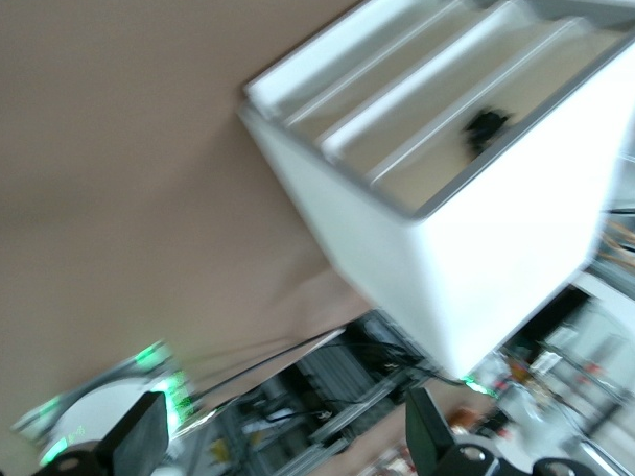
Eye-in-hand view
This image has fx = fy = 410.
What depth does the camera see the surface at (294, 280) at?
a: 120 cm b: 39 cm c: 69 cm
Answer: c
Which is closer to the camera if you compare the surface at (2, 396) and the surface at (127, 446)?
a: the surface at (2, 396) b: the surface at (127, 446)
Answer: b
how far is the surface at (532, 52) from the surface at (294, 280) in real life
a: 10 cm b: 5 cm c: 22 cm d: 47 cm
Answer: d
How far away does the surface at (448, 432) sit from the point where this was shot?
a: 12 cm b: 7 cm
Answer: a
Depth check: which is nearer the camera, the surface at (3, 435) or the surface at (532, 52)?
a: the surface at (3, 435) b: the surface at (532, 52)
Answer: b
